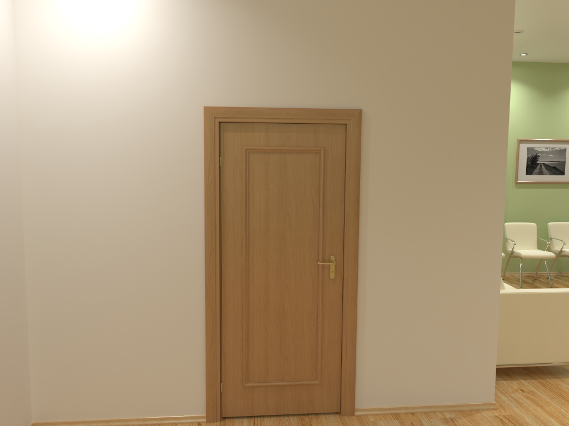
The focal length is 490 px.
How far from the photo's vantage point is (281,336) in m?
3.37

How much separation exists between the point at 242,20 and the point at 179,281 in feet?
5.70

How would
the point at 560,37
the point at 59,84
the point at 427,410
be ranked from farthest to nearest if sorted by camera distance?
the point at 560,37, the point at 427,410, the point at 59,84

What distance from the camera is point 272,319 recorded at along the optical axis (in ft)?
11.0

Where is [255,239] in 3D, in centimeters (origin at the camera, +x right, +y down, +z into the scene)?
(-19, 18, 329)

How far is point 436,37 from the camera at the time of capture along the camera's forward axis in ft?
10.7

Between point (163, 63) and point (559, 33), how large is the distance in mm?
5113

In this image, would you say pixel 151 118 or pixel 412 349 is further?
pixel 412 349

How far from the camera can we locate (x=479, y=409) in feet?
11.6

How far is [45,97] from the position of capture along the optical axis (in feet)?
10.0

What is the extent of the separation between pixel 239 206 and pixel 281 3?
1.33m

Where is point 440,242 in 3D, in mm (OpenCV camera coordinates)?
(1078, 202, 3408)

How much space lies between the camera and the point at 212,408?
11.0ft

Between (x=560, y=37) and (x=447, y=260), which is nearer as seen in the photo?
(x=447, y=260)

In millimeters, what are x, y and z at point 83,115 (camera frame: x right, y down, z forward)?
(-1262, -611, 3088)

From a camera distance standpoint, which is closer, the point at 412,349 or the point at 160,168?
the point at 160,168

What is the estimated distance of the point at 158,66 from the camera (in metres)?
3.10

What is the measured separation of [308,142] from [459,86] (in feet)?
3.58

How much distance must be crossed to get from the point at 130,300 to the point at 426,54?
100.0 inches

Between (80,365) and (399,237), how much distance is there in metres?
2.29

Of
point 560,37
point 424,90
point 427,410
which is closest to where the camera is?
point 424,90

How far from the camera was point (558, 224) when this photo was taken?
25.3 ft

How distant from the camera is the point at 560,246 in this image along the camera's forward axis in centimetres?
766
